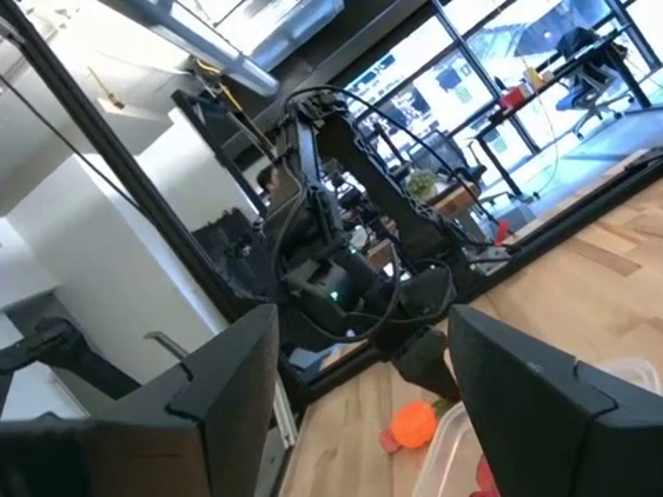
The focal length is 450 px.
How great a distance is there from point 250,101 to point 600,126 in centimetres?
319.7

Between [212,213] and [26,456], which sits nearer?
[26,456]

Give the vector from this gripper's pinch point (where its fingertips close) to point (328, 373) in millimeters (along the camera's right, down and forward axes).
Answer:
(-18, 217, 744)

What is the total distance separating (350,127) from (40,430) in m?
0.65

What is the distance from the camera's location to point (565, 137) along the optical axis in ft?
12.96

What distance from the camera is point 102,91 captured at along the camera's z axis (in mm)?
3357

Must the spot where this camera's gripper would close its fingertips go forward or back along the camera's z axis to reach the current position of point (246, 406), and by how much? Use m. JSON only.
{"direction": "back", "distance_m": 0.035}

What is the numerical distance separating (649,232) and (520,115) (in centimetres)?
381.6

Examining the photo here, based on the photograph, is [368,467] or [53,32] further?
[53,32]

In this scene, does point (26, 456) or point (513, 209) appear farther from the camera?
point (513, 209)

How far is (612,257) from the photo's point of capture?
0.57m

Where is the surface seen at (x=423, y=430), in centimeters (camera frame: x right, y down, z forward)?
(10.0, 19.7, 49.0)

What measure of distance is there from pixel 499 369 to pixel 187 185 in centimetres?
404.1

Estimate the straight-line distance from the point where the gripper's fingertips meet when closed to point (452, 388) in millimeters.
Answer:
407

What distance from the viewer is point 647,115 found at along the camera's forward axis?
370.4 centimetres

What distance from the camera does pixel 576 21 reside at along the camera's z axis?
379.4 cm

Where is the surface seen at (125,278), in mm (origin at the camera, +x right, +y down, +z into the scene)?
(-1648, 236, 3594)

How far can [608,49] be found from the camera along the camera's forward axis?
372.3 cm

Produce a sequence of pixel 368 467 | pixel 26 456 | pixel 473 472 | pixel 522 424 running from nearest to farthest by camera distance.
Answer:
pixel 26 456 → pixel 522 424 → pixel 473 472 → pixel 368 467

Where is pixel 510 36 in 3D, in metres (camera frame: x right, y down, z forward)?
(1.560, -1.851, 3.905)

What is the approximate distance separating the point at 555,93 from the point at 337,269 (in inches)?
165.24

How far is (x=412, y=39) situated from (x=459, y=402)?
13.626 feet

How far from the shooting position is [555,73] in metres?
3.81

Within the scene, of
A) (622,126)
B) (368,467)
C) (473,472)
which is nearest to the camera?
(473,472)

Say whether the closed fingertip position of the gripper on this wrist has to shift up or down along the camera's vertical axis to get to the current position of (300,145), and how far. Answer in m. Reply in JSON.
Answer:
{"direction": "up", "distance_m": 0.140}

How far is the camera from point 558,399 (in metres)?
0.07

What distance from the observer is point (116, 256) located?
3577 mm
